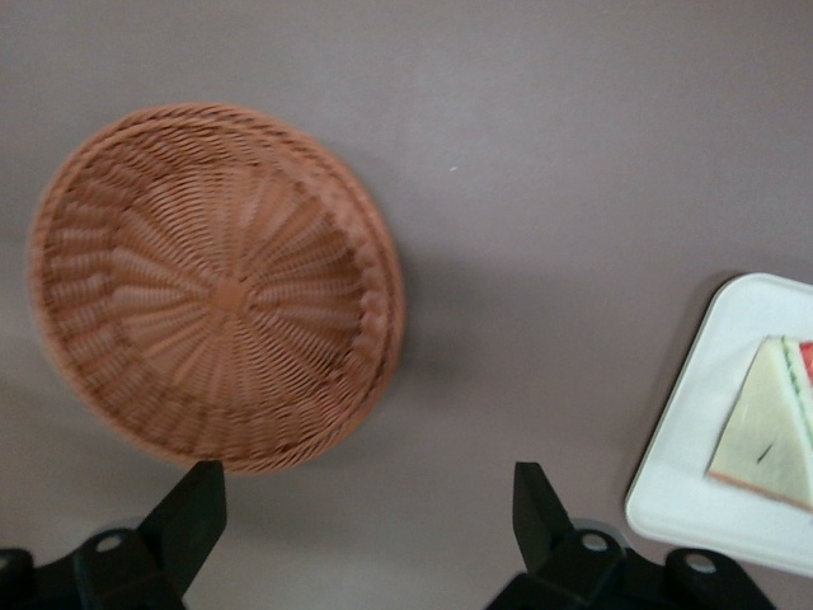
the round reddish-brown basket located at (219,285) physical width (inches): 11.3
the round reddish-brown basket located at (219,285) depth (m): 0.415
